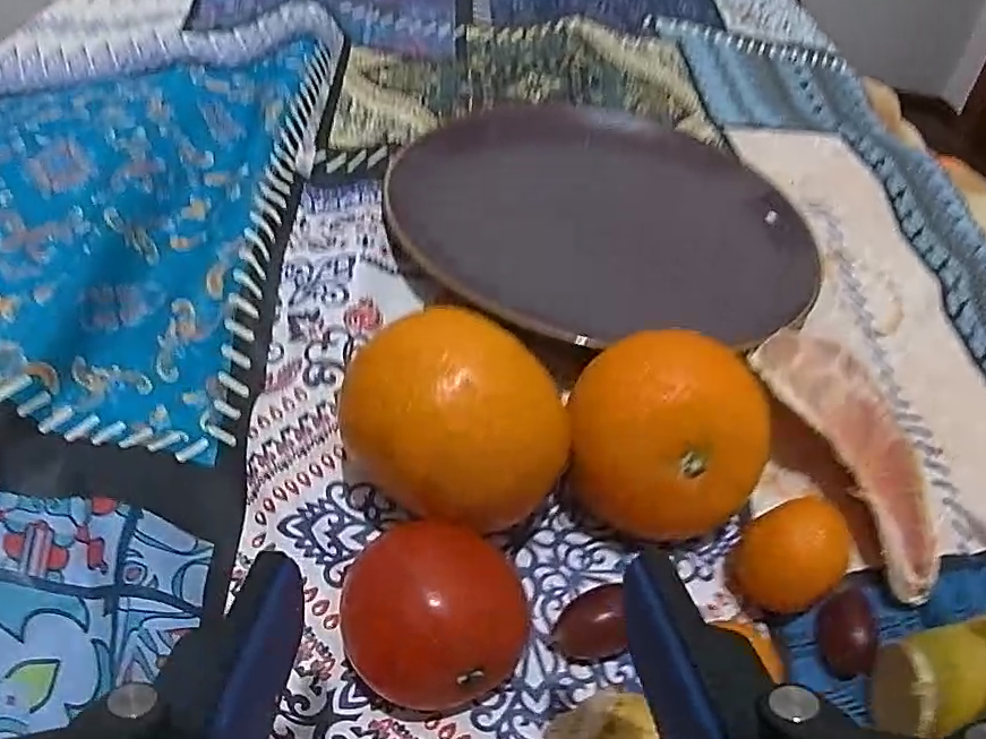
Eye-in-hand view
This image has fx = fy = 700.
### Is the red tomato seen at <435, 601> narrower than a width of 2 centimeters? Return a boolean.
false

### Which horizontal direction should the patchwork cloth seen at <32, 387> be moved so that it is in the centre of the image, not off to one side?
right

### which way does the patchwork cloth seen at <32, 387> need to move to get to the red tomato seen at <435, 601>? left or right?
right

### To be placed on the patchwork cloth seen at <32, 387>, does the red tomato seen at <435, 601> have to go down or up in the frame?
up

